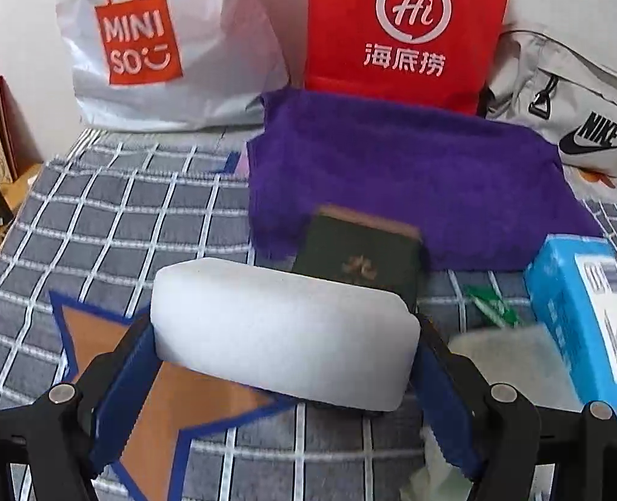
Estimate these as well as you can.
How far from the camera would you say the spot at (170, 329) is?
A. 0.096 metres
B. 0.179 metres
A

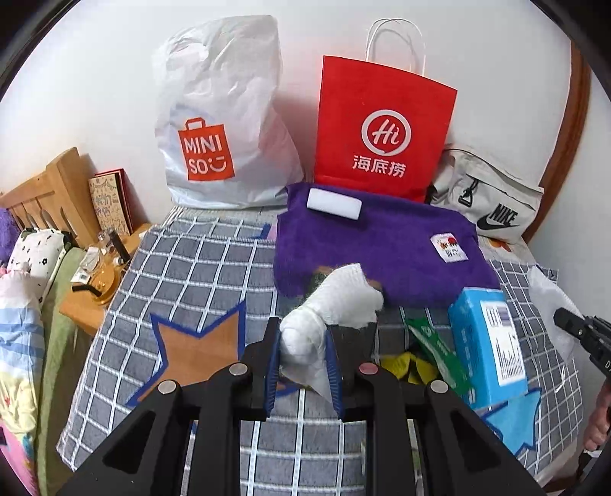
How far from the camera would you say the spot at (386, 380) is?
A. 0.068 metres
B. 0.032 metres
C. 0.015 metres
A

